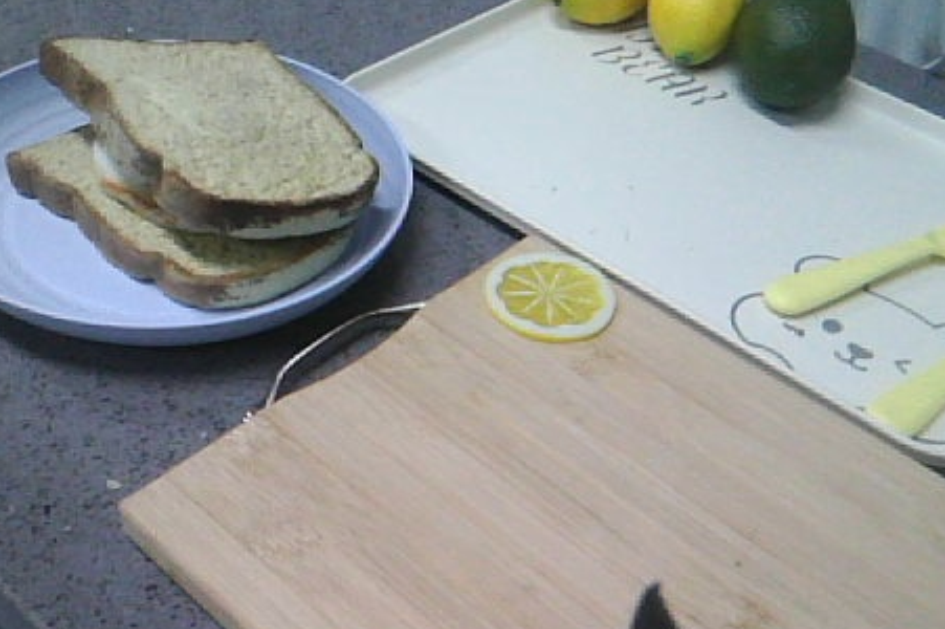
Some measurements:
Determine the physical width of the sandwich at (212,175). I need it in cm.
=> 15.5 cm.
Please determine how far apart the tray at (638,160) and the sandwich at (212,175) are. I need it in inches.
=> 10.0 in.
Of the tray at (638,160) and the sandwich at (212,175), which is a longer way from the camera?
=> The tray.
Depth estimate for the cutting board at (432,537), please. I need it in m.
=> 0.365 m.
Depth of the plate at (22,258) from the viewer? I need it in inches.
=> 18.3 in.
